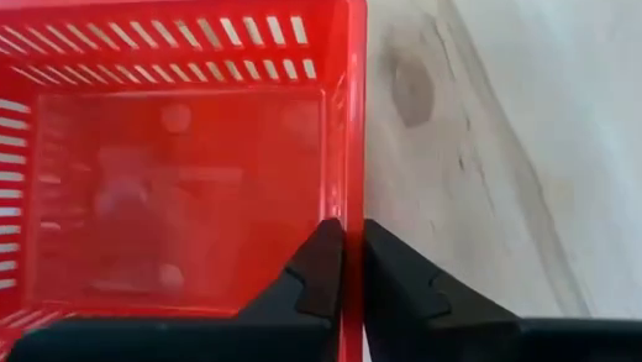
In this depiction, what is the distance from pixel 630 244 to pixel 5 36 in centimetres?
23.0

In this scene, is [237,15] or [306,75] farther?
[306,75]

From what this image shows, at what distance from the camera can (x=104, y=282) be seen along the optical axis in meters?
0.162

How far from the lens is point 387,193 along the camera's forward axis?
158 mm

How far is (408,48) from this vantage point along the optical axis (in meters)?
0.160

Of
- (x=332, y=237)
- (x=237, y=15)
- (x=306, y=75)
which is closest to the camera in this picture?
(x=332, y=237)

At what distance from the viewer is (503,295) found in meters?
0.153

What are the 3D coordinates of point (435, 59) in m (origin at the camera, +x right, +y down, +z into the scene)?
(0.046, -0.049, 0.159)

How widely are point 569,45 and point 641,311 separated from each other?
0.105 m

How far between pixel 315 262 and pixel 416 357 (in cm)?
2.6

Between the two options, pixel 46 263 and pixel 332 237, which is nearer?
pixel 332 237

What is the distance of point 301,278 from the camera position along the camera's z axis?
0.234ft

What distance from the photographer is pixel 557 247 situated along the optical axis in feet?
0.500

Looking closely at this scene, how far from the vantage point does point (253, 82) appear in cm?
15.5

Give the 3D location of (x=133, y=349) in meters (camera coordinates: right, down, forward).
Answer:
(-0.016, 0.014, 0.035)

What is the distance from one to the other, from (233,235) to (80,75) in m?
0.085

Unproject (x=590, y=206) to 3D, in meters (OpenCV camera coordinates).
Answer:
(0.103, 0.010, 0.152)

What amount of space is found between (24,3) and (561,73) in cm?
18.4

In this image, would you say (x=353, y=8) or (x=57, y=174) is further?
(x=57, y=174)

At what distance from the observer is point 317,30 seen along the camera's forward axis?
0.120 m

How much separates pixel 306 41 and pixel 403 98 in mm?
51

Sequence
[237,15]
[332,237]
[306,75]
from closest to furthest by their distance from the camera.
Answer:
[332,237], [237,15], [306,75]

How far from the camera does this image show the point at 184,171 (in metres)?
0.161
